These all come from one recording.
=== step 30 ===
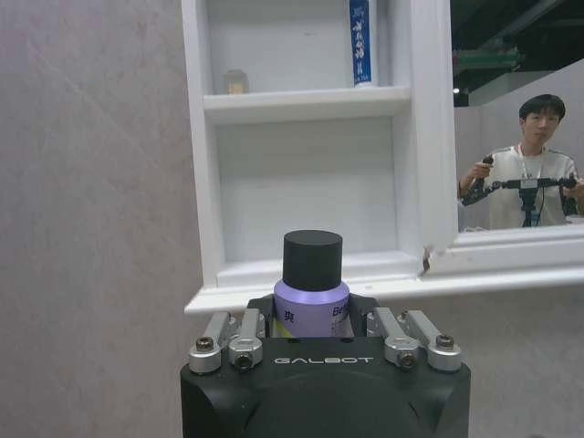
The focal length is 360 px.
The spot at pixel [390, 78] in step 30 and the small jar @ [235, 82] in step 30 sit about 21.8 cm from each other.
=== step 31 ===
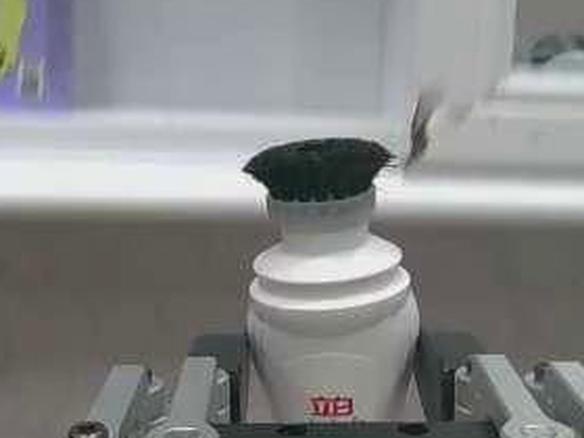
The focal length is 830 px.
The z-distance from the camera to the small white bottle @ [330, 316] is 19.9 cm.
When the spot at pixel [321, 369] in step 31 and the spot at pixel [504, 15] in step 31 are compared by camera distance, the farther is the spot at pixel [504, 15] in step 31.
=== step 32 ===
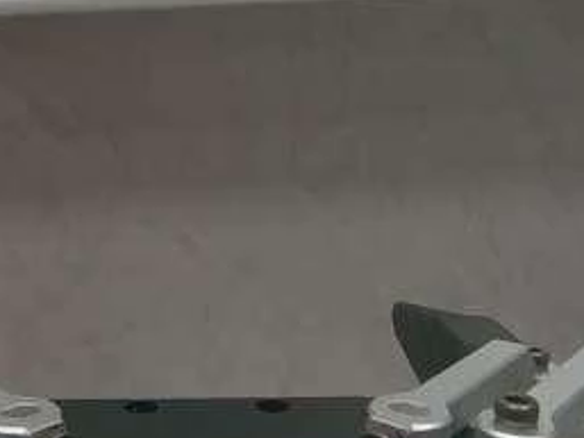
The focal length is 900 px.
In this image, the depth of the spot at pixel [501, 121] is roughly 60.1 cm.
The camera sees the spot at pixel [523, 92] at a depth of 59.9 cm.
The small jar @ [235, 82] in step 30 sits 46.8 cm from the camera.
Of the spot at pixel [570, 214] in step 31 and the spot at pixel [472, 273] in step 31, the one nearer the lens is the spot at pixel [570, 214] in step 31.
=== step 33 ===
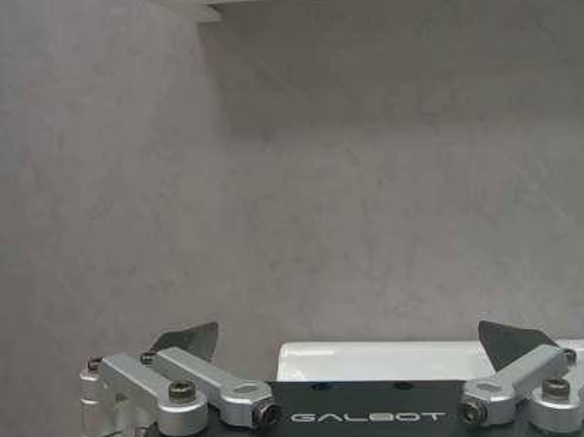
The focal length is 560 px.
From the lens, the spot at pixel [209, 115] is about 61.9 cm away.
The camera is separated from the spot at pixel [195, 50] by 60.8 cm.
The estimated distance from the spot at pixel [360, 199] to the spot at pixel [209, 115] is 19.0 cm.
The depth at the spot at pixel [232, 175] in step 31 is 38.7 cm.
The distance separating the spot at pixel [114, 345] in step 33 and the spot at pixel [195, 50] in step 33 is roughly 36.7 cm.
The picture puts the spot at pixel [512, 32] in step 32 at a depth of 59.1 cm.
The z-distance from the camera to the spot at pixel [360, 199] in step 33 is 60.6 cm.
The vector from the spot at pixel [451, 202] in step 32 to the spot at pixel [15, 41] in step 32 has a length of 30.5 cm.
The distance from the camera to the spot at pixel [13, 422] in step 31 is 52.0 cm.
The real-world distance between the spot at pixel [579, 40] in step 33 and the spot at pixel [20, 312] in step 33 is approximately 71.0 cm.
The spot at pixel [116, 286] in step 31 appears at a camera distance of 50.7 cm.
